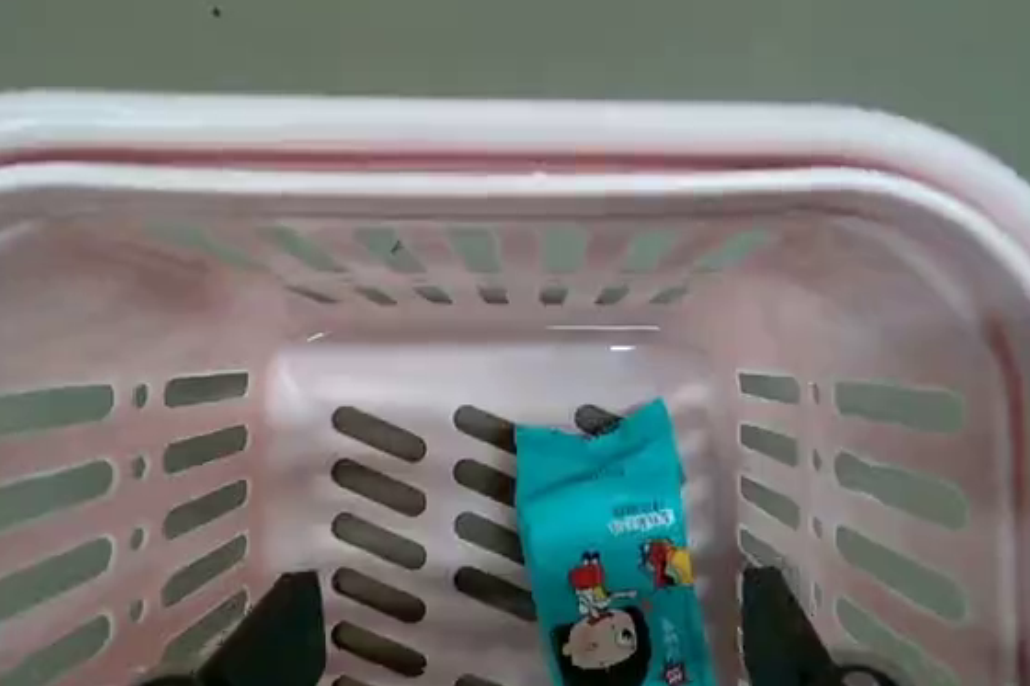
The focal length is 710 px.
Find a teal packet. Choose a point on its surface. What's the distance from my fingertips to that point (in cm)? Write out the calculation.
Where the fingertips would meet: pixel (539, 574), depth ≈ 15.6 cm
Teal packet: pixel (602, 523), depth ≈ 21.5 cm
Ahead = object depth − fingertip depth = 21.5 − 15.6 = 5.9 cm
Right of the fingertips ≈ 1.6 cm
Down from the fingertips ≈ 0.5 cm
Straight-line distance = √(ahead² + right² + down²) = √(5.9² + 1.6² + 0.5²) = 6.1 cm
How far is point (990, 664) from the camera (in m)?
0.117
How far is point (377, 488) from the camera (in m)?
0.241
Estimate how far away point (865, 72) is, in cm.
25.9
